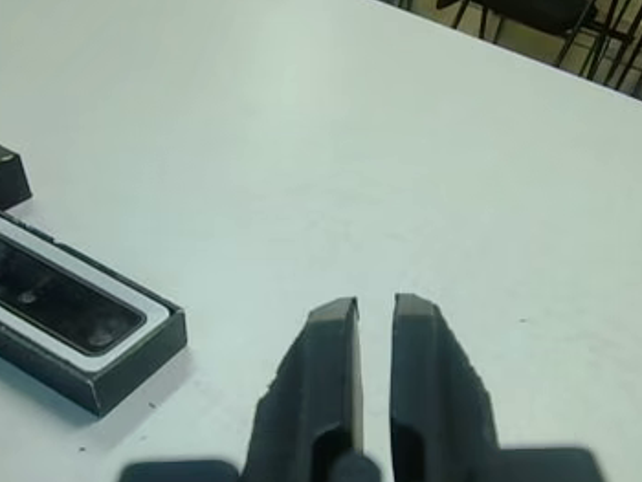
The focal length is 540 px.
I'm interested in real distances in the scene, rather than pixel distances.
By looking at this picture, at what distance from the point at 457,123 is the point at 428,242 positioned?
0.170 m

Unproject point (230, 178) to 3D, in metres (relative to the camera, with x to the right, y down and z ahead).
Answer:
(-0.054, -0.037, 0.348)

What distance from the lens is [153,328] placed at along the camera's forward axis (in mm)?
218

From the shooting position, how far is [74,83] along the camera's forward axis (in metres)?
0.415

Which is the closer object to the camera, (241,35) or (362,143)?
(362,143)

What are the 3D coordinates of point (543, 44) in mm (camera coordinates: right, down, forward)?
(964, -839, 2434)

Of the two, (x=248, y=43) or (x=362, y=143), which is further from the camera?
(x=248, y=43)

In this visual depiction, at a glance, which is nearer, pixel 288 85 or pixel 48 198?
pixel 48 198

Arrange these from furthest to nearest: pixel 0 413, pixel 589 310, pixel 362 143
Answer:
pixel 362 143
pixel 589 310
pixel 0 413

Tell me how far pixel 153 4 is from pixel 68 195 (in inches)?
12.21

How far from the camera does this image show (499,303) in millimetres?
289

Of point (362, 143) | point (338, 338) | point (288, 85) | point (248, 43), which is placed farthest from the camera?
point (248, 43)

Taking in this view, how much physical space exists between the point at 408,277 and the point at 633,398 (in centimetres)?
12.9

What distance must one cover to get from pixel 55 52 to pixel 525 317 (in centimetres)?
38.9

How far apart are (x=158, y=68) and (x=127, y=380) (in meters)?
0.307

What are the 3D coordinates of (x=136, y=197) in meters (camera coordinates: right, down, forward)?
(-0.101, -0.023, 0.321)

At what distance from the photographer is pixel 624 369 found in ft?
0.857

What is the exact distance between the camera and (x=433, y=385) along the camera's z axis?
81 millimetres

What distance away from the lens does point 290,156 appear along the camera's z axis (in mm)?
379

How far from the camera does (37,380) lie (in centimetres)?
21.6

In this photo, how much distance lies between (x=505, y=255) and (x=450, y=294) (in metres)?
0.057

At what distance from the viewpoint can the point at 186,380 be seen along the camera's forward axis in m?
0.226

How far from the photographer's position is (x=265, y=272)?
0.285 metres
